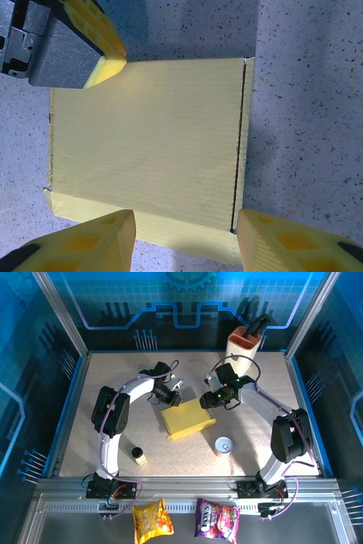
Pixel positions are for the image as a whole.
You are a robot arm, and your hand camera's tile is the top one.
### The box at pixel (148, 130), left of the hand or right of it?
left

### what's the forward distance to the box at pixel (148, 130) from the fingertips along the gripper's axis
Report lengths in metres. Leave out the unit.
0.10

